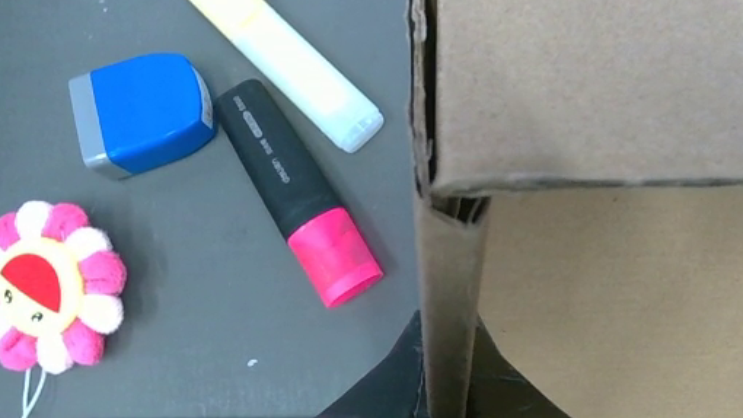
What's the minimum gripper opening that fits around the blue eraser?
[A] 12 mm [B] 26 mm [C] 6 mm [D] 55 mm
=> [D] 55 mm
which one closer to camera, the pink cap or the brown corrugated cardboard box?
[A] the pink cap [B] the brown corrugated cardboard box
=> [B] the brown corrugated cardboard box
Measure the width of the pink cap from the image.
=> 26 mm
What's the length of the vector from the brown corrugated cardboard box seen at (701, 85) to the pink-and-white plush flower seen at (50, 284)?
[A] 129 mm [B] 244 mm
=> [B] 244 mm
How much distance separates the camera from the pink-and-white plush flower?
[A] 222 mm [B] 122 mm
=> [A] 222 mm
